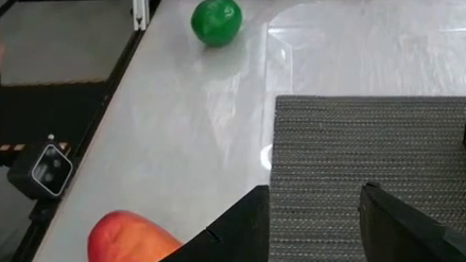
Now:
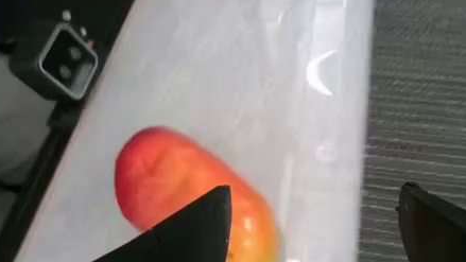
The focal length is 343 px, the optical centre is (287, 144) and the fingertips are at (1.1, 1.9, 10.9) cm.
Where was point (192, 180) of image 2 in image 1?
[144, 244]
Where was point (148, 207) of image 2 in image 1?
out of view
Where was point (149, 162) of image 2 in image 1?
[113, 234]
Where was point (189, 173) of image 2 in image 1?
[142, 239]
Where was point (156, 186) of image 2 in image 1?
[118, 249]
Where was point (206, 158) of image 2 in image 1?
[154, 229]
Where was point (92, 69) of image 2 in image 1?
[68, 174]
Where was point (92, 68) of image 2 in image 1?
[68, 173]
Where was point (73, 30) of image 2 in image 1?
[56, 146]
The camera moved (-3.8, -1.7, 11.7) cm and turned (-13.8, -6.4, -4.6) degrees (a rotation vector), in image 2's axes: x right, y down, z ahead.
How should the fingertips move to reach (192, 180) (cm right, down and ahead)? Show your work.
Match in image 1: (144, 244)
Lens distortion: small
With the camera's turn undone = (144, 244) rotated by (13.8, 6.4, 4.6) degrees = (188, 147)
Disparity in y = 147 - 180 = -33 px
Pixels from centre = 147 - 144 = 3 px
Depth = (focal length * move down - pixels from centre * move ahead) / disparity = (343 * (-1.7) - 3 * 11.7) / (-33) = (-583.1 - 35.1) / (-33) = -618.2 / (-33) = 18.7 cm
Right of the camera = (x - centre x) * depth / focal length = (192 - 287) * 18.7 / 343 = -5.2 cm
Down from the camera = (y - centre y) * depth / focal length = (180 - 144) * 18.7 / 343 = 2.0 cm
Offset = (right, down, depth) - fingertips = (-5.2, 2.0, 18.7) - (1.1, 1.9, 10.9) = (-6.3, 0.1, 7.8) cm
Between the fingers? no
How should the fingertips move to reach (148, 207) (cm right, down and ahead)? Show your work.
Match in image 1: out of view, so can't triangulate
Depth by eye ~ 18.4 cm
Right of the camera = (x - centre x) * depth / focal length = (148 - 287) * 18.4 / 343 = -7.5 cm
Down from the camera = (y - centre y) * depth / focal length = (207 - 144) * 18.4 / 343 = 3.4 cm
Offset = (right, down, depth) - fingertips = (-7.5, 3.4, 18.4) - (1.1, 1.9, 10.9) = (-8.6, 1.5, 7.5) cm
Between the fingers? no
